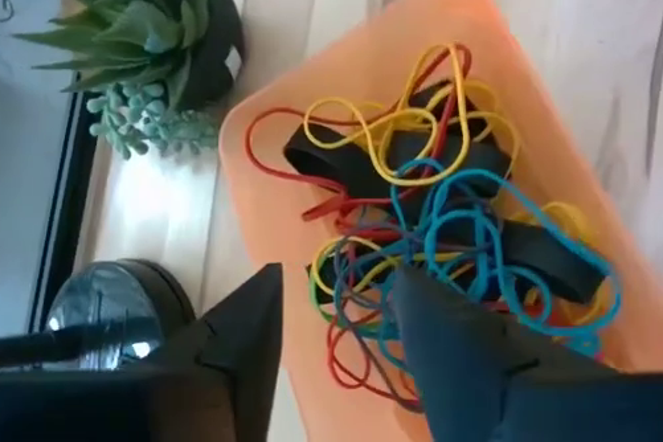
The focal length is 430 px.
<question>Judged from the camera's view, is the sentence 'the potted plant @ (155, 40) is not on the gripper's right' false or true?</question>
<answer>True.</answer>
<question>Relative to the potted plant @ (155, 40), does the gripper go away from or toward it when sliding slightly left in the camera's view?</question>
<answer>Toward.</answer>
